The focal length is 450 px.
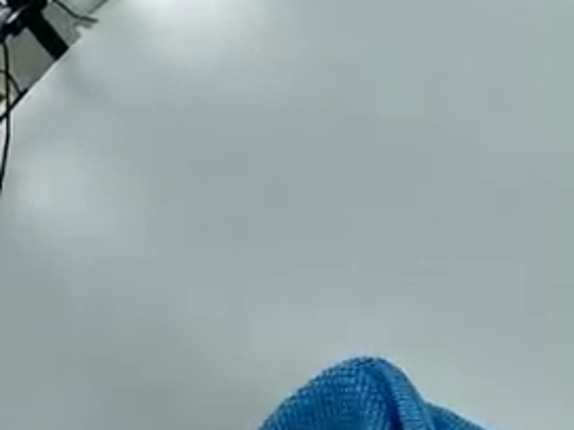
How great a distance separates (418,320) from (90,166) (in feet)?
0.824

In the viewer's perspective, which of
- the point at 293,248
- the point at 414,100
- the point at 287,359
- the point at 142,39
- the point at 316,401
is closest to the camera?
the point at 316,401

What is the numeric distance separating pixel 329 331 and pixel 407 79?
0.140 m

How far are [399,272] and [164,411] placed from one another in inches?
4.25

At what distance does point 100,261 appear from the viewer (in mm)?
229

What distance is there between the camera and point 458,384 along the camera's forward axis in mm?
126

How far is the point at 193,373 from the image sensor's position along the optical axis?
0.166 metres

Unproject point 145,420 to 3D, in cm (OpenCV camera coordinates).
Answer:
(-6.2, 8.0, 16.3)

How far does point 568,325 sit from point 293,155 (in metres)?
0.143

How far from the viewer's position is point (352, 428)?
0.094 metres

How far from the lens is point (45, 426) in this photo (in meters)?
0.184

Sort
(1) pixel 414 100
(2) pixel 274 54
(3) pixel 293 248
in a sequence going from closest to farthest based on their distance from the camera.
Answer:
(3) pixel 293 248 → (1) pixel 414 100 → (2) pixel 274 54

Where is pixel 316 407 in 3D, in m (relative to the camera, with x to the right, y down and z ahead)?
(0.006, 0.046, 0.100)

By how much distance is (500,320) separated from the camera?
0.133 metres

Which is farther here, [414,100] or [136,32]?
[136,32]

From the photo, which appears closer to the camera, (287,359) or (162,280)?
(287,359)

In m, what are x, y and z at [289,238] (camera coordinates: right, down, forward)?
(0.001, 0.010, 0.186)

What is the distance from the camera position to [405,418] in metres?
0.090

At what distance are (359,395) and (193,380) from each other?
9.0 cm

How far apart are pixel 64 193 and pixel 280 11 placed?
204mm

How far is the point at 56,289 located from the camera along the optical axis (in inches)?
9.27

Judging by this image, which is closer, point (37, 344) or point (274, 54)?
point (37, 344)

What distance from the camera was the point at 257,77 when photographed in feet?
0.889
